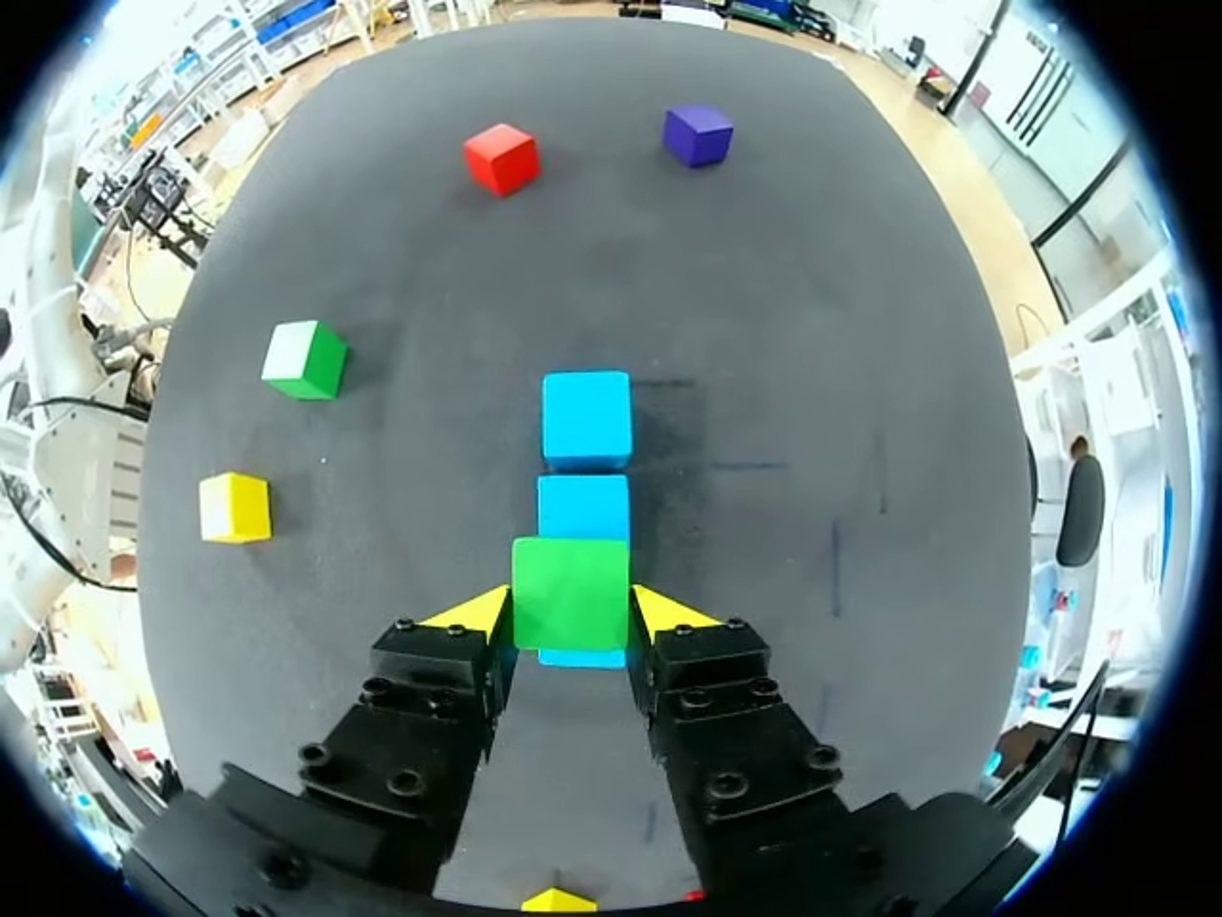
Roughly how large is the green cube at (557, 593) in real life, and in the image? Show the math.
Real size ≈ 2.8 cm
Edges: (511, 593), (628, 595)
Size in pixels = √((628 - 511)² + (595 - 593)²) = 117 px
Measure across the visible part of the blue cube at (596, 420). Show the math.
Real size ≈ 3.0 cm
Edges: (543, 420), (631, 420)
Size in pixels = 631 - 543 = 88 px
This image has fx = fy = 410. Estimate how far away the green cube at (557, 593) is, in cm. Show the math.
Distance = focal length × real size / size in pixels = 410 × 2.8 / 117 = 9.8 cm
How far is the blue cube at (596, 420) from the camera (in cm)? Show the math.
Distance = focal length × real size / size in pixels = 410 × 3.0 / 88 = 14.0 cm
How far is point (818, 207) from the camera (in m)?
0.191
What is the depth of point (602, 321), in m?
0.175
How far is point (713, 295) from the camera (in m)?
0.177
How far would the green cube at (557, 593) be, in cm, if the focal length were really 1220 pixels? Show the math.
Distance = focal length × real size / size in pixels = 1220 × 2.8 / 117 = 29.2 cm
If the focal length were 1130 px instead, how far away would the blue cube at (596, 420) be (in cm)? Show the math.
Distance = focal length × real size / size in pixels = 1130 × 3.0 / 88 = 38.5 cm
